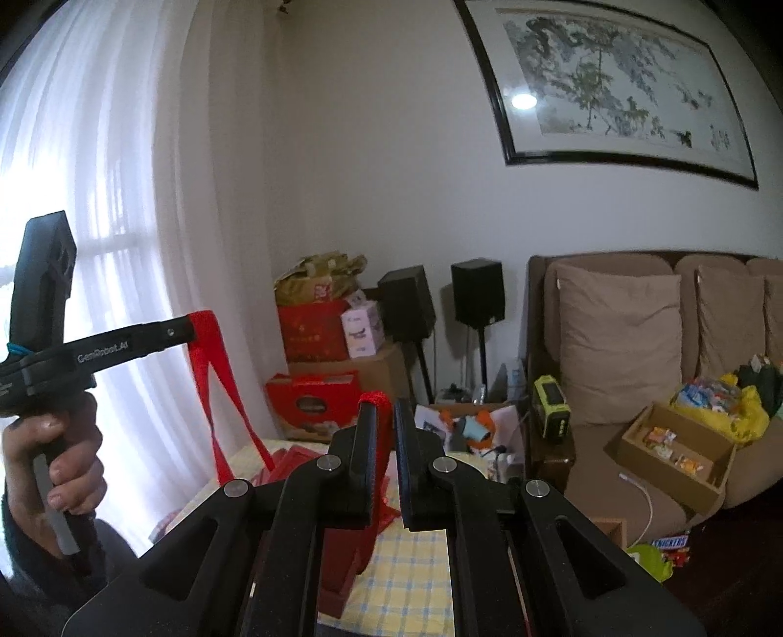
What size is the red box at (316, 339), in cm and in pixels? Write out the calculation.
Actual size ≈ 20.4 cm
Endpoints: (312, 302), (319, 361)
Size in pixels = √((319 − 312)² + (361 − 302)²) = 59 px
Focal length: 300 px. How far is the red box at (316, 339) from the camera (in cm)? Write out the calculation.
Depth = focal length × actual size ÷ size in pixels = 300 × 20.4 ÷ 59 = 103.7 cm
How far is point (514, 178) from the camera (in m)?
1.01
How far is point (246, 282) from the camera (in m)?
0.89
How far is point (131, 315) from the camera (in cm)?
55.4
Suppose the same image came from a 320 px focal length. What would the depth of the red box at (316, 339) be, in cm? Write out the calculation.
Depth = focal length × actual size ÷ size in pixels = 320 × 20.4 ÷ 59 = 110.6 cm
